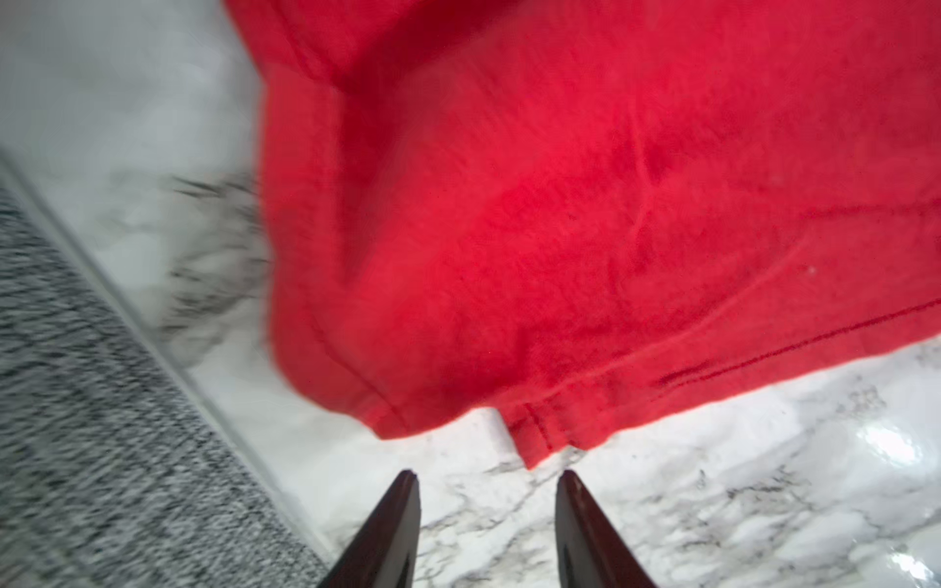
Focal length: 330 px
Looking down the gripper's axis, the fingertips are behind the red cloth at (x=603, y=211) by 4.0 cm.
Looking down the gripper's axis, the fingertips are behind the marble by 3.9 cm.
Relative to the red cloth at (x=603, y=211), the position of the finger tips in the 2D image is lower.
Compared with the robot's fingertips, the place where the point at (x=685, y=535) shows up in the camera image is lower.
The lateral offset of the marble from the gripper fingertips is 14.2 cm to the right.
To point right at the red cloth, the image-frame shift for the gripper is up.
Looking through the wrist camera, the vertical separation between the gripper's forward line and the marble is 5.6 cm down.
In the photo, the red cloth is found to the right of the gripper.
